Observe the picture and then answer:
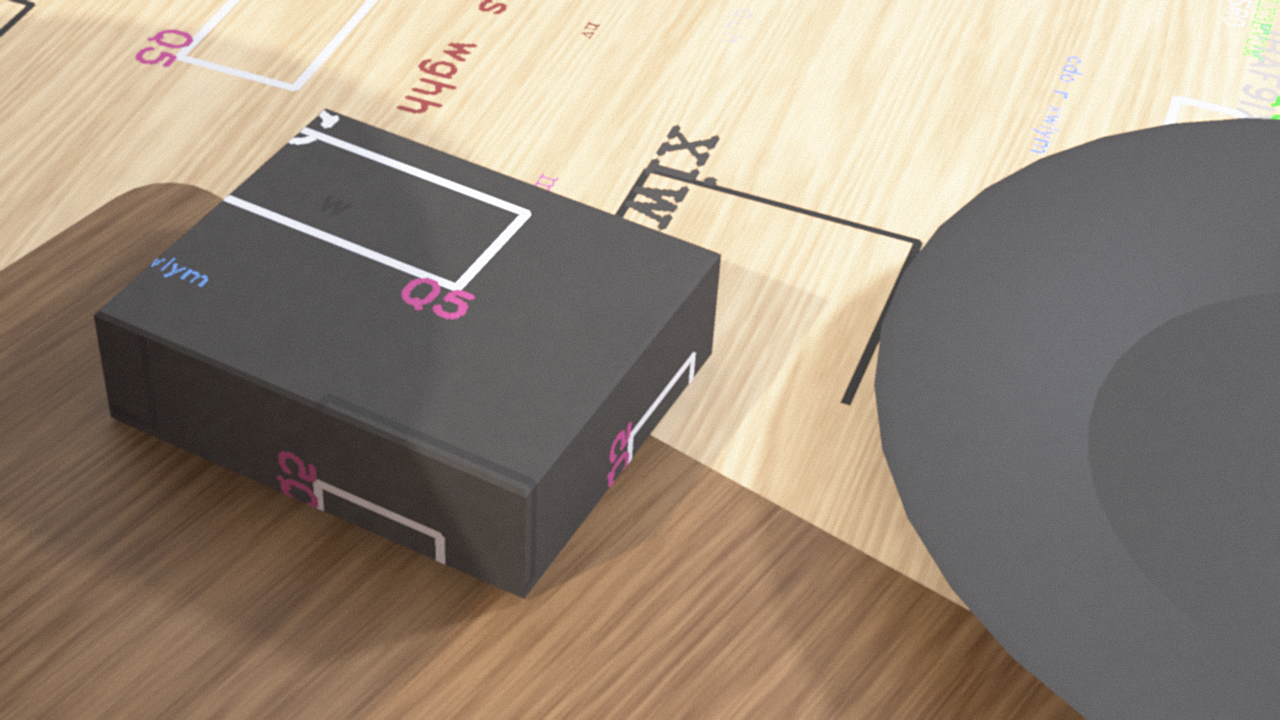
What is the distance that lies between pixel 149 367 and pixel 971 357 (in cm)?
15.1

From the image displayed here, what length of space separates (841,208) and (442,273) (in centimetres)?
10.3

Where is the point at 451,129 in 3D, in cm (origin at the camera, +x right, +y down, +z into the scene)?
(-4.1, -5.0, 46.8)

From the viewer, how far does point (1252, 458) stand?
1.301ft

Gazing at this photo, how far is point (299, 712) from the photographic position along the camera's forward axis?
1.142 feet

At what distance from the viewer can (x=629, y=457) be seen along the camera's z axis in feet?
1.286

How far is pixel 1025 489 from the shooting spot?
37.9 cm

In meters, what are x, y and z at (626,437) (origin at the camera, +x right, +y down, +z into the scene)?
(-0.002, 0.014, 0.386)

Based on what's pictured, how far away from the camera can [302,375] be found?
0.368 m

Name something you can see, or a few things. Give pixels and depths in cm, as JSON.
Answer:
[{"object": "box", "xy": [413, 345], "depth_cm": 37.5}]

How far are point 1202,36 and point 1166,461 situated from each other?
154 millimetres

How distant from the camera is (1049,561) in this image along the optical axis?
365mm

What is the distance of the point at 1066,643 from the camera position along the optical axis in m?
0.347

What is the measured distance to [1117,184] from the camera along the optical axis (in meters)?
0.439

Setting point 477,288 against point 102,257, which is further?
point 102,257

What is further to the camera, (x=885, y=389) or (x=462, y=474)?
(x=885, y=389)

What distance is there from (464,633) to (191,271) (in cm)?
8.5

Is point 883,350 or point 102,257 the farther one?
point 102,257
